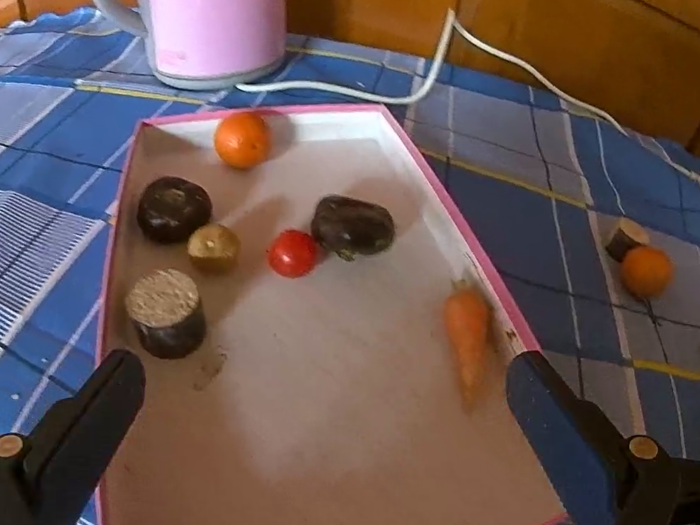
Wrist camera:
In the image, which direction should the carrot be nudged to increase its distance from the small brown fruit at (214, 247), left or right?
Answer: Right.
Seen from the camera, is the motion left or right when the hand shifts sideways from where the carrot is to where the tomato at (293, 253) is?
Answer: Left.
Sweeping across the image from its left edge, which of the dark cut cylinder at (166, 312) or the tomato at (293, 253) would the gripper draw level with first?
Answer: The dark cut cylinder.
